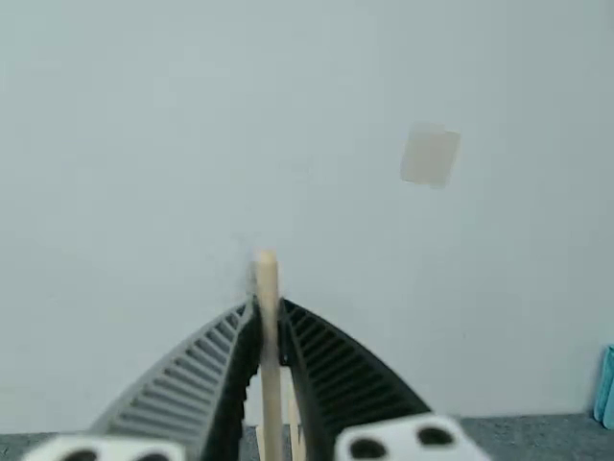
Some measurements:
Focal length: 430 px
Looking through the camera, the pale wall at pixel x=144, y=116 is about 15.9in away.
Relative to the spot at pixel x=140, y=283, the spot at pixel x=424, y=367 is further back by 3.8in.
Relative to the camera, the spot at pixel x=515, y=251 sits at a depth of 20.2in.
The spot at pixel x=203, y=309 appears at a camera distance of 19.2in.
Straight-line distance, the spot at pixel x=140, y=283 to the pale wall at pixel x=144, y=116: 6.9in.
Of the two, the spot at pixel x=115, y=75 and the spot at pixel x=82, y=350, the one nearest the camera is the spot at pixel x=115, y=75.
